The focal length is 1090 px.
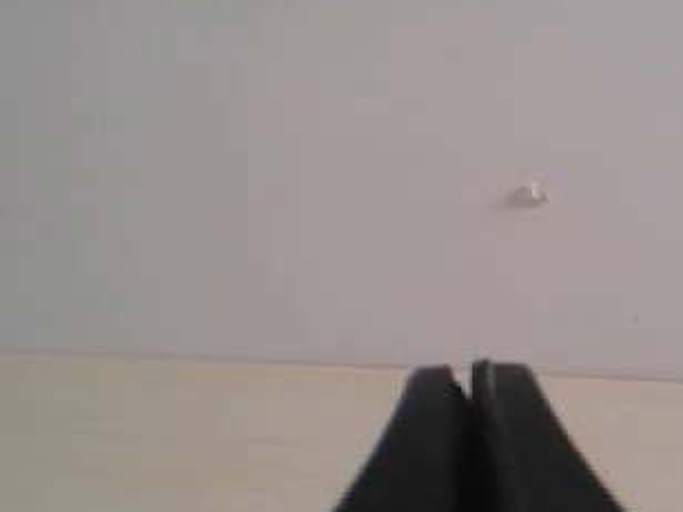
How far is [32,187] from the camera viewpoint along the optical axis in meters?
0.667

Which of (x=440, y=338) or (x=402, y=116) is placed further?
(x=440, y=338)

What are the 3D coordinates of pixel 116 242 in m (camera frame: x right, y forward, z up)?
(-0.135, 0.682, 0.009)

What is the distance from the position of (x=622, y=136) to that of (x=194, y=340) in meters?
0.297

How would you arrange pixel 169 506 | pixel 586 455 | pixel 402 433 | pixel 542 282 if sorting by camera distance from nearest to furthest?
pixel 402 433
pixel 169 506
pixel 586 455
pixel 542 282

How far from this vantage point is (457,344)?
0.715m

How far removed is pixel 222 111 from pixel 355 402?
194 millimetres

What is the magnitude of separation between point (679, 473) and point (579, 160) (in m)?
0.192

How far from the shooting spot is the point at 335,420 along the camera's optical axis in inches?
25.98

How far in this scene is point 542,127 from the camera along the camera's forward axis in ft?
2.135

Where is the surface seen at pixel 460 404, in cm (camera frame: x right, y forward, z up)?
(1.1, 10.6, -1.4)

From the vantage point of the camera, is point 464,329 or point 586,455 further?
point 464,329

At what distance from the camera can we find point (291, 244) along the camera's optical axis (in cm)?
68.3

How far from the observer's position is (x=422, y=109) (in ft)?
2.118

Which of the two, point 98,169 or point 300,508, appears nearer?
point 300,508

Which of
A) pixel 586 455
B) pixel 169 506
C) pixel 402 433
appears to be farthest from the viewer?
pixel 586 455

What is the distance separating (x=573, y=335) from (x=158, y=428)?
26.6 centimetres

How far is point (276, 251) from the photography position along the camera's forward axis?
26.98 inches

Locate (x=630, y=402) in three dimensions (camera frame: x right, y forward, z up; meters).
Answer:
(0.187, 0.702, -0.095)

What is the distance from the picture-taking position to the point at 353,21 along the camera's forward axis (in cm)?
62.2

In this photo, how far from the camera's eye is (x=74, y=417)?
0.651 meters

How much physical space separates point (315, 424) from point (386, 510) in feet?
1.880

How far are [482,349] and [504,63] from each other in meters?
0.194
